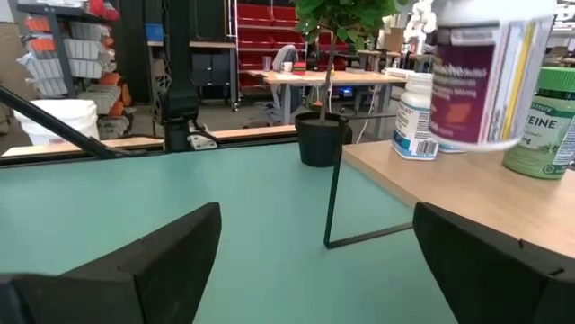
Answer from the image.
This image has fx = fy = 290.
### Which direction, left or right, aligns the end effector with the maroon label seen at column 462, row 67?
right

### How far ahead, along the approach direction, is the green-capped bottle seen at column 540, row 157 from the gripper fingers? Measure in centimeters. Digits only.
15

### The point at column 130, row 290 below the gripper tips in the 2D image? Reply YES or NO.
YES

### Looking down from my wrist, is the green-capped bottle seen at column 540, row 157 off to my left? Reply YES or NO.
NO

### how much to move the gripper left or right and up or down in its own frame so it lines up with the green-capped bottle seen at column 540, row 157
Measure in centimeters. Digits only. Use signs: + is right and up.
(22, -3)

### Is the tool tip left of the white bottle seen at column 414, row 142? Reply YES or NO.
YES

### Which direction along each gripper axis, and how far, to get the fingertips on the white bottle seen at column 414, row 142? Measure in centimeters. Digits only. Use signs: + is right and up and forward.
(11, -3, 18)

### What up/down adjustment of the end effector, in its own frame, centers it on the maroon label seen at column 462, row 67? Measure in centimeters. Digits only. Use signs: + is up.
5

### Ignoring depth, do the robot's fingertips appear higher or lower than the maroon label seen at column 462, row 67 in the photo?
lower

